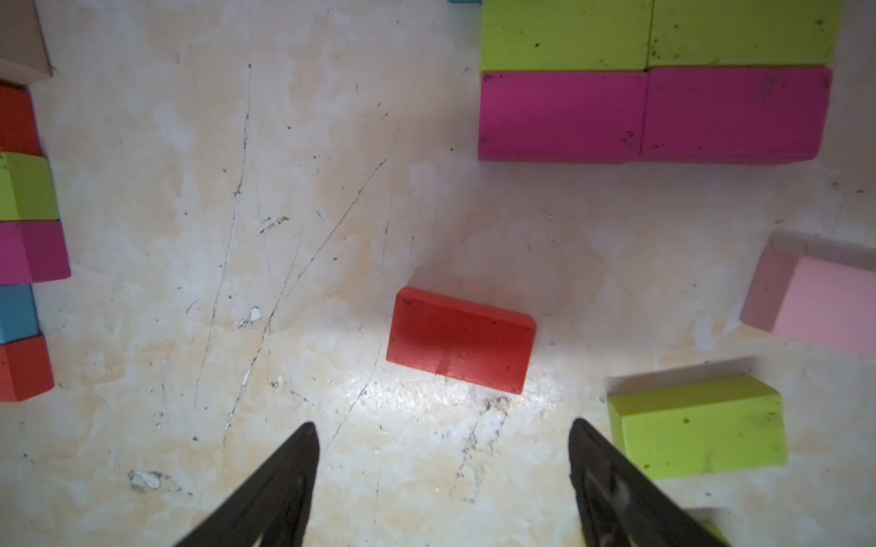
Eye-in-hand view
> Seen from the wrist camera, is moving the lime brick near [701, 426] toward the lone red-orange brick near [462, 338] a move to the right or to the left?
left
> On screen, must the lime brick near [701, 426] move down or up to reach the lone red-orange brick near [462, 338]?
up
